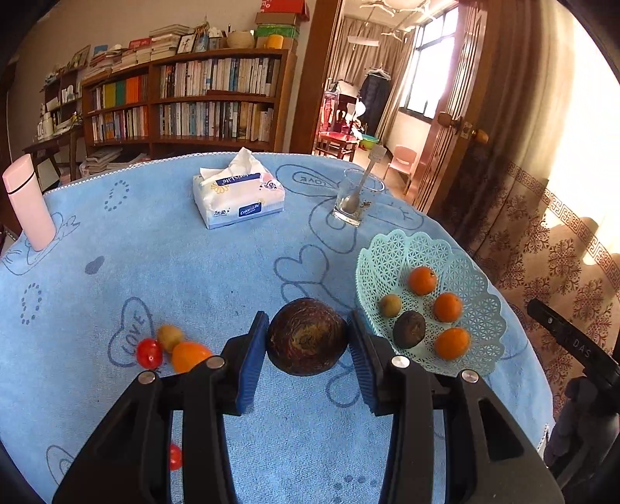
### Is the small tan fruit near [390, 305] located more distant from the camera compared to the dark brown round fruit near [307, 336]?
yes

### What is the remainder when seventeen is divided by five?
Two

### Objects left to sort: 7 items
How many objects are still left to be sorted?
7 items

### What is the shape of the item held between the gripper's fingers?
Roughly round

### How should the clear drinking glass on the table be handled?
It should be gripped gently and kept upright, as glass can break.

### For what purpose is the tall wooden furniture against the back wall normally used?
It is normally used to store and display books.

